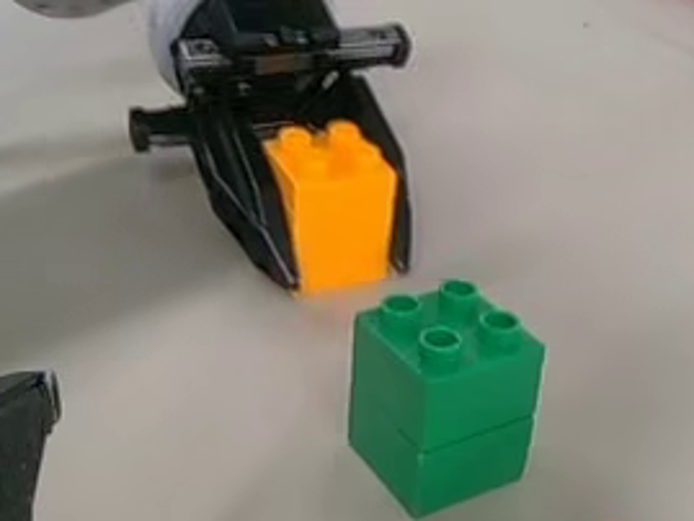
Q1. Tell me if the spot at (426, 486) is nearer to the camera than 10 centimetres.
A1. No

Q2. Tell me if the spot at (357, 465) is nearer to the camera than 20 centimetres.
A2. No

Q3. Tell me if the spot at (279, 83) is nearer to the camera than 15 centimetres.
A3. No

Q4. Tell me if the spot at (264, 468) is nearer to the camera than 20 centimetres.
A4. No

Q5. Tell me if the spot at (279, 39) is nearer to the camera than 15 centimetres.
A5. No

